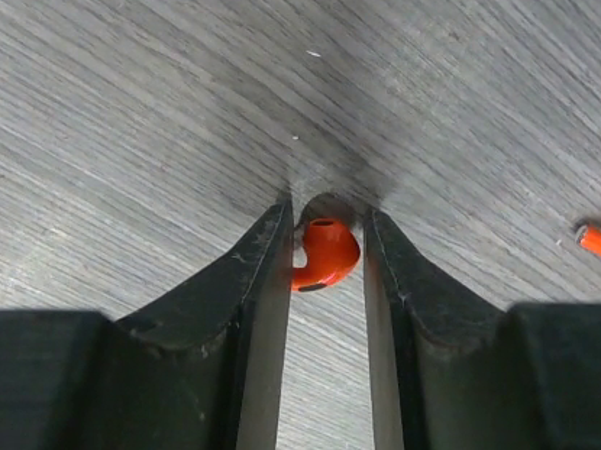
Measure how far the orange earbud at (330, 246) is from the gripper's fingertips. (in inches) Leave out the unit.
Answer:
0.3
